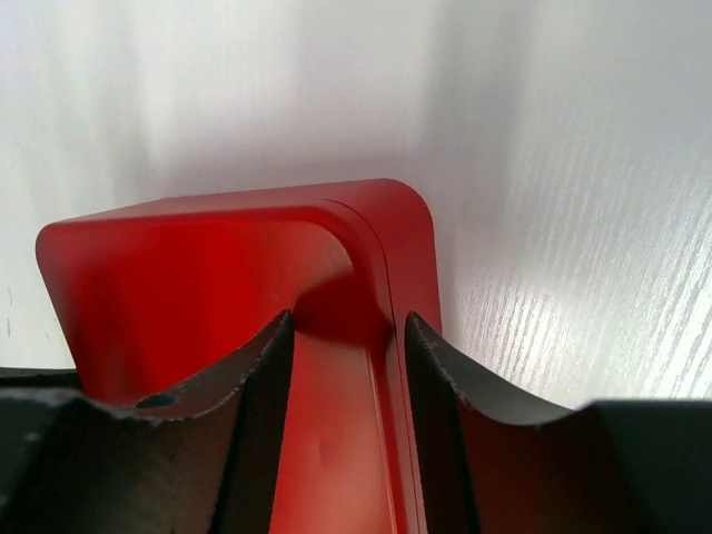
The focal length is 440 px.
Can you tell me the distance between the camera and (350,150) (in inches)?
7.39

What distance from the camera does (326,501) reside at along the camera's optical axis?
0.162 meters

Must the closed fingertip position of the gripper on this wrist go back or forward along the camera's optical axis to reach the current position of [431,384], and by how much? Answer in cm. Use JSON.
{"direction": "back", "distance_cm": 5.3}

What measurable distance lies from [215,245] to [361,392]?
0.226ft

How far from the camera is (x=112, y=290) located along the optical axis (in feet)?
0.613

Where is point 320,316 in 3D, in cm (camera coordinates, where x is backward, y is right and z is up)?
(-13.5, -1.1, -1.5)

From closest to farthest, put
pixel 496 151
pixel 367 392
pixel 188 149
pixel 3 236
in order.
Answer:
1. pixel 367 392
2. pixel 496 151
3. pixel 188 149
4. pixel 3 236

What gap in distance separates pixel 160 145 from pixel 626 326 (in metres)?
0.239

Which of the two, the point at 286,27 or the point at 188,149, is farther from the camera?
the point at 188,149

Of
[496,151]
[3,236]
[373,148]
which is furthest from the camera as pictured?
[3,236]

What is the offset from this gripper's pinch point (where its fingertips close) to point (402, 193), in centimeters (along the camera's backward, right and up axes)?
(-1.9, 2.0, 4.6)

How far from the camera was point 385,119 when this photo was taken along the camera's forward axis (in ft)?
0.578

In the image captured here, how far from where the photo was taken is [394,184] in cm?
17.5

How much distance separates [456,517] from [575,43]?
0.469 ft

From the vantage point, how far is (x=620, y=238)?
152 millimetres

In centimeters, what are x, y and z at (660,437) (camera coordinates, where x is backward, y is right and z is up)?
(-3.2, 2.3, -1.3)

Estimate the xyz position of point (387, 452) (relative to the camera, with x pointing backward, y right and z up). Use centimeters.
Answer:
(-13.9, 1.0, -6.0)

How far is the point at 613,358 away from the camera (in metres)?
0.166

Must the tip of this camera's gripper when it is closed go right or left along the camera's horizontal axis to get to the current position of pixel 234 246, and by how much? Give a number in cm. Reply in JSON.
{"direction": "left", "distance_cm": 3.8}

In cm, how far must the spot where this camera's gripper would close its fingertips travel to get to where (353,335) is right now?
1.8

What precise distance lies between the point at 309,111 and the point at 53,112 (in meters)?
0.189

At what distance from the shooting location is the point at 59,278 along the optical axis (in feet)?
0.669

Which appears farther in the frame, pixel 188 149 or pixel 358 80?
pixel 188 149

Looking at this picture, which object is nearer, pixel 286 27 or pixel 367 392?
pixel 367 392

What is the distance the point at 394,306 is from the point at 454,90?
86 millimetres

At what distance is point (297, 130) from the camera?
0.196 m

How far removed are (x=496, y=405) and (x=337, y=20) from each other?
0.160 m
